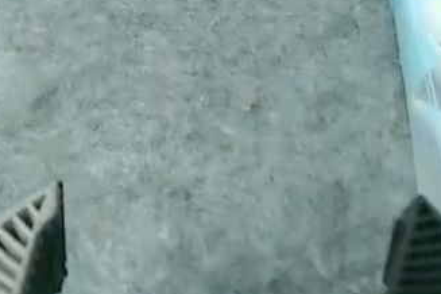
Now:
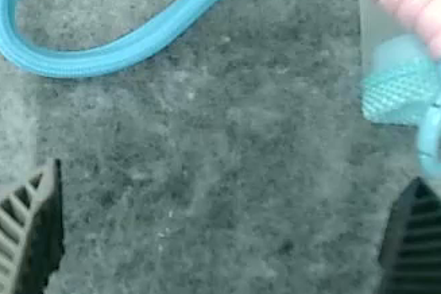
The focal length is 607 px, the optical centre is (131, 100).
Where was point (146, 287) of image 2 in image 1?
out of view
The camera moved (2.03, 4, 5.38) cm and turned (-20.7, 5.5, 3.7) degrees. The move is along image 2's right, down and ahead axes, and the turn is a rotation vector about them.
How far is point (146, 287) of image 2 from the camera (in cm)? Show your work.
Match in image 1: out of view, so can't triangulate
Depth by eye ≈ 14.6 cm
